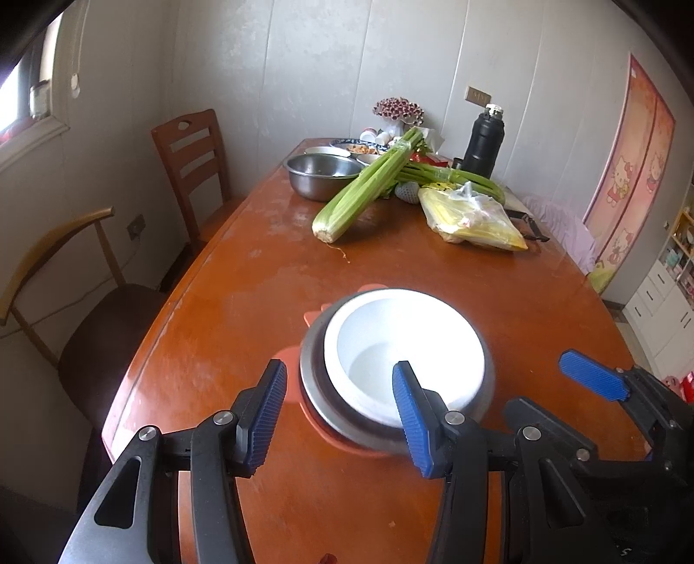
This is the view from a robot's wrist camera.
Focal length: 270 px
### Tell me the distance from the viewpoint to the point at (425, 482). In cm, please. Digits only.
17.7

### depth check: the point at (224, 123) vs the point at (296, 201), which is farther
point at (224, 123)

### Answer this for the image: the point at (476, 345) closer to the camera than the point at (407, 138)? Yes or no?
Yes.

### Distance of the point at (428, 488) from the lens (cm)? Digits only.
17.3

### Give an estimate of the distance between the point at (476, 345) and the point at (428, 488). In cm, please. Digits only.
12.7

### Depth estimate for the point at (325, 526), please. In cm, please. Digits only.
14.6

